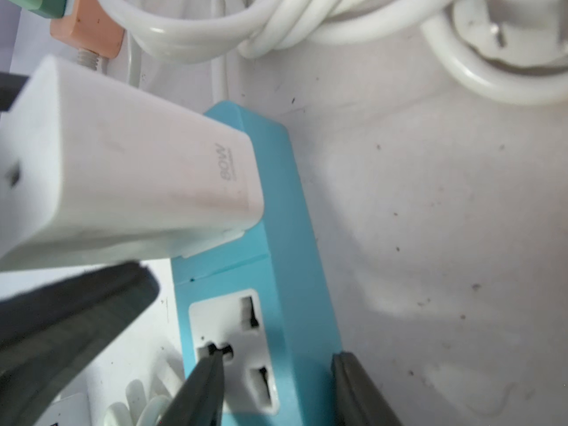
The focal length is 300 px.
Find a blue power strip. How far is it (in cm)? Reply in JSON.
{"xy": [269, 262], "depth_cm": 9.1}
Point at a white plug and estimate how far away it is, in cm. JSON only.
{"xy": [113, 177], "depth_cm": 5.6}
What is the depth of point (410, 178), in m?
0.098
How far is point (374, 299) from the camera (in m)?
0.103
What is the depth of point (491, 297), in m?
0.084
